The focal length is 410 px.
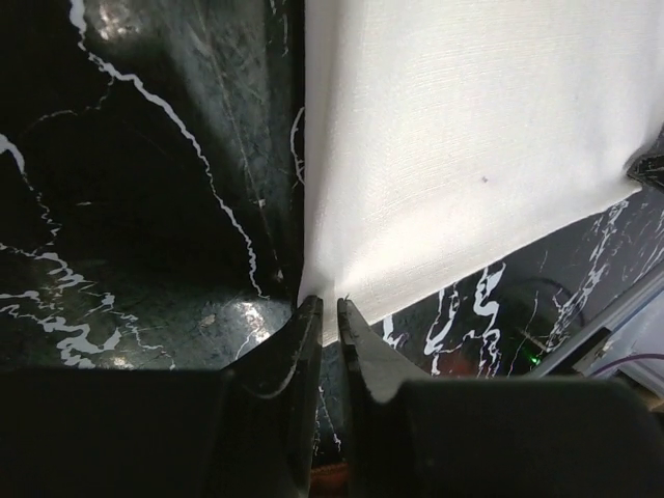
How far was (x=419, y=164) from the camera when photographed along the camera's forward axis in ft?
0.470

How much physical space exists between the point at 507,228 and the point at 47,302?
0.192m

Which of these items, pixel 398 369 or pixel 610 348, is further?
pixel 610 348

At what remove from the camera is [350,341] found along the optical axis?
0.341ft

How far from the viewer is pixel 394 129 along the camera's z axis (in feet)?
0.423

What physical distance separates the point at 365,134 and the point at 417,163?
28 millimetres

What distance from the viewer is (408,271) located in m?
0.174

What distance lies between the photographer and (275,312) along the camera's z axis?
0.484ft

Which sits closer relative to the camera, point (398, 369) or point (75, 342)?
point (398, 369)

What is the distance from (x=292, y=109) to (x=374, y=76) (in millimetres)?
26

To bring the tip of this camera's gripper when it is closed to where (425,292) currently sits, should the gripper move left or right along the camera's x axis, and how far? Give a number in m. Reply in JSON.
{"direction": "right", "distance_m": 0.046}

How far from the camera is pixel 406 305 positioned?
0.189 m

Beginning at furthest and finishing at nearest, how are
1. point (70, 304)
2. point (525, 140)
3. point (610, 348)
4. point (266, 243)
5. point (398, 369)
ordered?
point (610, 348)
point (525, 140)
point (266, 243)
point (70, 304)
point (398, 369)

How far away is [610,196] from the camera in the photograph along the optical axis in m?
0.251

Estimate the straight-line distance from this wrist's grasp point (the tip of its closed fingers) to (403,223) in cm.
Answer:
4.2

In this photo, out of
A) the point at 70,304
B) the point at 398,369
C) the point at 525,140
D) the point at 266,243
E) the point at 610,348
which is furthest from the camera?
the point at 610,348

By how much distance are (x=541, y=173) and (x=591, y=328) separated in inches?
14.11

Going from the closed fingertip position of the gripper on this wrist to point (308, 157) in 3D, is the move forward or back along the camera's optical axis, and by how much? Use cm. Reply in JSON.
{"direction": "back", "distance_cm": 3.0}

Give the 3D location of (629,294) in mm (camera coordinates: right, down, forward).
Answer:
(361, 50, 488)

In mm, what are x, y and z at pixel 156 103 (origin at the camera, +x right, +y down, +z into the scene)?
(-39, -33, 89)

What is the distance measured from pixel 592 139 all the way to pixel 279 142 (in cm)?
17.5

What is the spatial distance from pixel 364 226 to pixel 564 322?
323 mm

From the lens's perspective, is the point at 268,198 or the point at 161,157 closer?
the point at 161,157

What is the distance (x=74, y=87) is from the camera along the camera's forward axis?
8.0 centimetres

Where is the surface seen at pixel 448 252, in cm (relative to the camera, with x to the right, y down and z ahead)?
(5.2, 0.0, 18.4)

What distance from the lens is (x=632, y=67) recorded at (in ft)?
0.620

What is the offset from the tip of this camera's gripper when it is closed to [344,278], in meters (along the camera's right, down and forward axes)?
(0.006, -0.010, 0.003)
